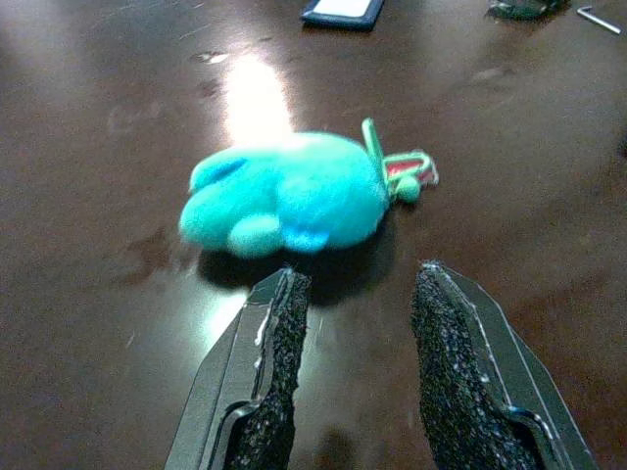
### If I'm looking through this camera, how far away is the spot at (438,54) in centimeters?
approximately 34.3 centimeters

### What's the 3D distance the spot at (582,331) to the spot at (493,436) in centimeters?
approximately 13.7 centimeters

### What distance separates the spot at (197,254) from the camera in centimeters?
approximately 21.2 centimeters

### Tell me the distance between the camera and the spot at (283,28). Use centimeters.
approximately 39.8 centimeters

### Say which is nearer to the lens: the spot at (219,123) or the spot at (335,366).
the spot at (335,366)

